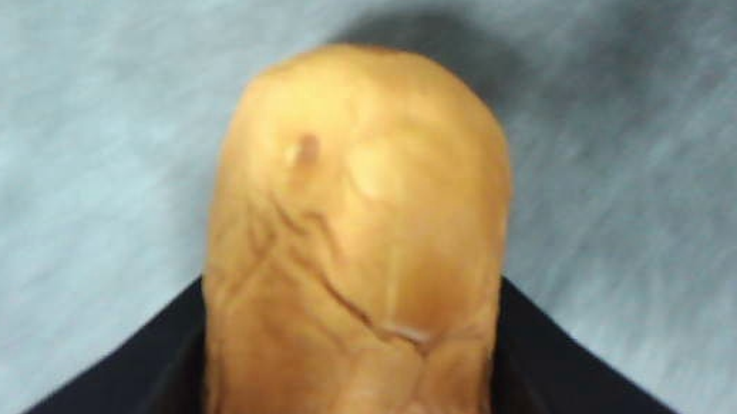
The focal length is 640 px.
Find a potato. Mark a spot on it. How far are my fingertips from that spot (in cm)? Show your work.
Where the fingertips would meet: at (343, 272), depth ≈ 12.3 cm
Potato: at (363, 192), depth ≈ 8.4 cm
Ahead = object depth - fingertip depth = 8.4 - 12.3 = -3.9 cm
Right of the fingertips ≈ 0.2 cm
Down from the fingertips ≈ -2.0 cm
Distance = sqrt(ahead^2 + right^2 + down^2) = sqrt((-3.9)^2 + 0.2^2 + (-2.0)^2) = 4.4 cm
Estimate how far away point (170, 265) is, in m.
0.142
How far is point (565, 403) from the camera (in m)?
0.073
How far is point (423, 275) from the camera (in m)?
0.082
